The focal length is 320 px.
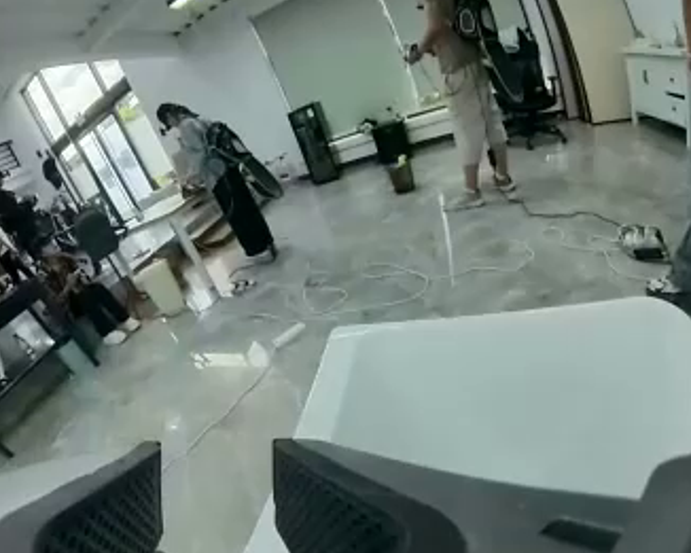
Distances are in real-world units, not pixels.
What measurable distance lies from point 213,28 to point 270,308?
428.8 centimetres

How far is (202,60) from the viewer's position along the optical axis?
3.877 m

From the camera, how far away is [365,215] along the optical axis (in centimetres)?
295.3

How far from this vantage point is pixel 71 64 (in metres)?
2.171

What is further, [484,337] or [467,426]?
[484,337]

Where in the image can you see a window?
[75, 115]

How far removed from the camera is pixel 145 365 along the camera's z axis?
5.792 ft

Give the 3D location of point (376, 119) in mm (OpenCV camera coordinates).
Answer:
(529, -2211, 4532)

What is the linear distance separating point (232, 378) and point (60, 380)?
1.686 m

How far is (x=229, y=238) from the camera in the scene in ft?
11.369

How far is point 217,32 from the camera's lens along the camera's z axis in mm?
3697

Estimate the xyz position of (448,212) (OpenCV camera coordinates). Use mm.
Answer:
(777, -467, 2505)

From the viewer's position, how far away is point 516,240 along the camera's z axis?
1949 mm

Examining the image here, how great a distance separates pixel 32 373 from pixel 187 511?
2.527 metres

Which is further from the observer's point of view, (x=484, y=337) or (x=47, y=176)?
(x=47, y=176)

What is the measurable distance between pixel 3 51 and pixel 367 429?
3.752 m

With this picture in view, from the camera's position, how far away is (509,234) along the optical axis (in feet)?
6.644
